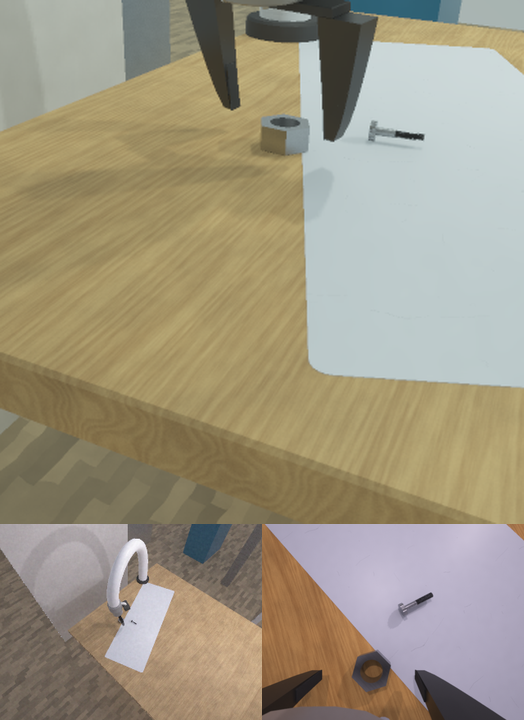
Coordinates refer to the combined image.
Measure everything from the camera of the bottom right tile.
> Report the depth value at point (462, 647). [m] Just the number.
0.145
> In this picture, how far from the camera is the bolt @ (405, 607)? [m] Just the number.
0.137
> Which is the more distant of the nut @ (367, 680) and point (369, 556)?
point (369, 556)
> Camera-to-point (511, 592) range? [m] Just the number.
0.156
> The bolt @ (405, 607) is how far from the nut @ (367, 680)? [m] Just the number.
0.080
